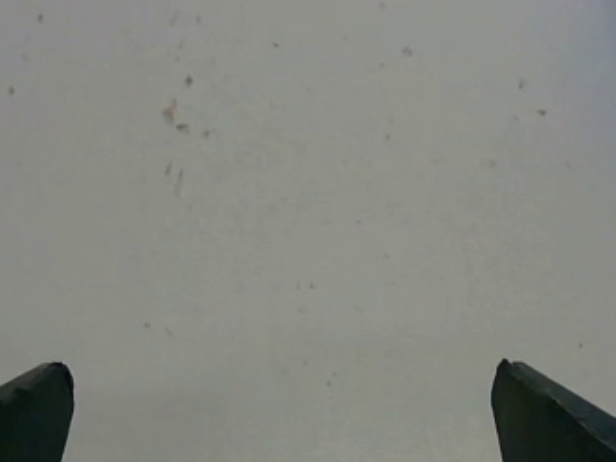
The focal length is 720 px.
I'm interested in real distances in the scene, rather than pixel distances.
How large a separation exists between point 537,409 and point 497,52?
468mm

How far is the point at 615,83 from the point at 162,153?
1.168 feet

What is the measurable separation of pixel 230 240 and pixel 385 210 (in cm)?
10.0

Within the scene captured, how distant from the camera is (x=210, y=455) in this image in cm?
35.3

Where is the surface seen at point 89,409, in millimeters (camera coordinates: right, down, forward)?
(-108, 88, 352)

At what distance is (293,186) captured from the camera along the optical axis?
443 millimetres

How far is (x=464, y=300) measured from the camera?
42.8 cm

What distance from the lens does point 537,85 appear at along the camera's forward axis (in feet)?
1.759

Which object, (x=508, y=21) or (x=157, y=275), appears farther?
(x=508, y=21)

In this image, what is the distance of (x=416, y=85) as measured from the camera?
1.671ft

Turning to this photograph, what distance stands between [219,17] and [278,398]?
0.891ft

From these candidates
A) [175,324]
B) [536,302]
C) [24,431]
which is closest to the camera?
[24,431]

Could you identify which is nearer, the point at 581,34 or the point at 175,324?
the point at 175,324

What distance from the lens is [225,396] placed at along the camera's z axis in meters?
0.369

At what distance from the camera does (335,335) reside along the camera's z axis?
0.399 m

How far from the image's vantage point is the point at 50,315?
1.220 feet

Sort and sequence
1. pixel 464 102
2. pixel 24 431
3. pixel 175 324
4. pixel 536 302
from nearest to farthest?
pixel 24 431
pixel 175 324
pixel 536 302
pixel 464 102

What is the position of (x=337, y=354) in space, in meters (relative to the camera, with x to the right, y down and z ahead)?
(0.016, 0.068, 0.393)

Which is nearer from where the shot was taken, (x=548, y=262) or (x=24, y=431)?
(x=24, y=431)

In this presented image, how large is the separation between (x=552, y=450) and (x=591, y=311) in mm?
360

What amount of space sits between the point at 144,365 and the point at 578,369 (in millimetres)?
252

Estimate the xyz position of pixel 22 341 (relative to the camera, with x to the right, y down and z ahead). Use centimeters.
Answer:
(-14.3, 5.6, 36.2)

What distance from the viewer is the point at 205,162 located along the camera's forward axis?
439 mm
